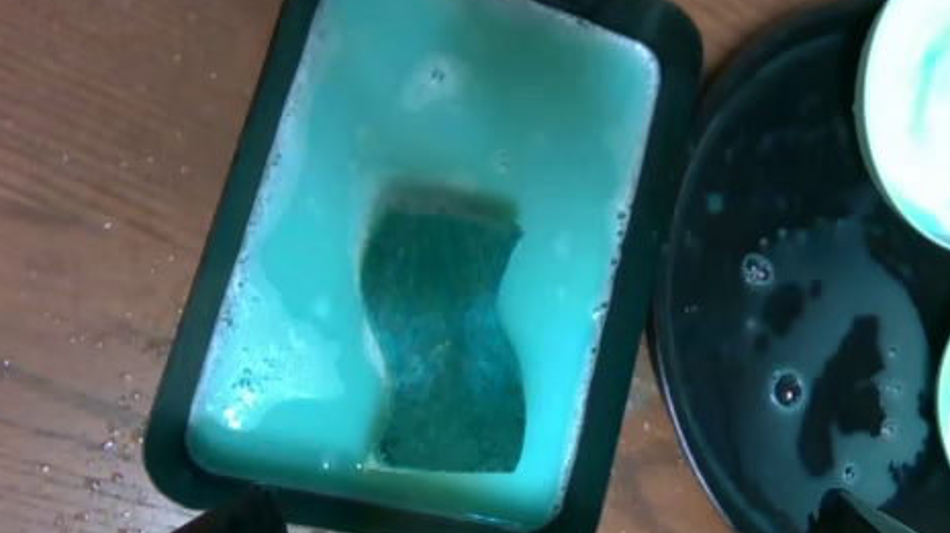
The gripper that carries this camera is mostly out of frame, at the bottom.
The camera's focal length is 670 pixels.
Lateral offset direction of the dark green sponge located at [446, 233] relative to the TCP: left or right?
left
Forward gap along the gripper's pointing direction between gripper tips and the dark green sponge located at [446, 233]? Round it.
about 21 centimeters
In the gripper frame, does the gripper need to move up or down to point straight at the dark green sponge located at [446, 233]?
down
